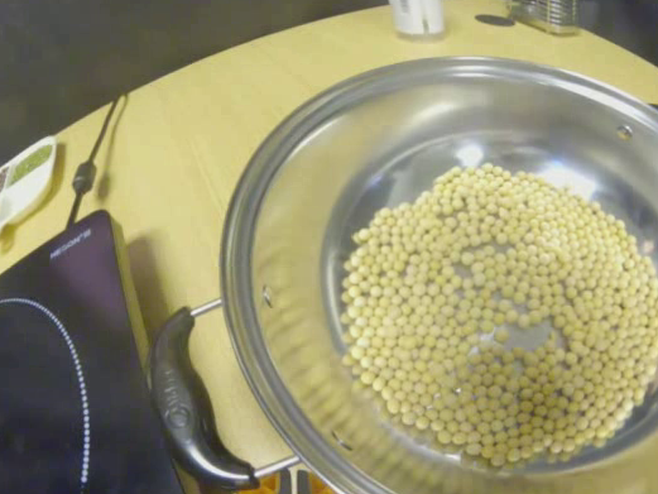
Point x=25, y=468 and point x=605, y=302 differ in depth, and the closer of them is point x=25, y=468.
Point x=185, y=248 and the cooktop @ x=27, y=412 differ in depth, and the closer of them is the cooktop @ x=27, y=412.
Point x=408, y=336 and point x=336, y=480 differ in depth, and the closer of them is point x=336, y=480.
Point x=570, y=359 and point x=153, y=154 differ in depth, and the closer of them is point x=570, y=359.
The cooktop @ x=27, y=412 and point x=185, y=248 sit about 6.2 inches from each other.
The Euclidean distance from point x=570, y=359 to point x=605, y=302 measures 1.8 inches.
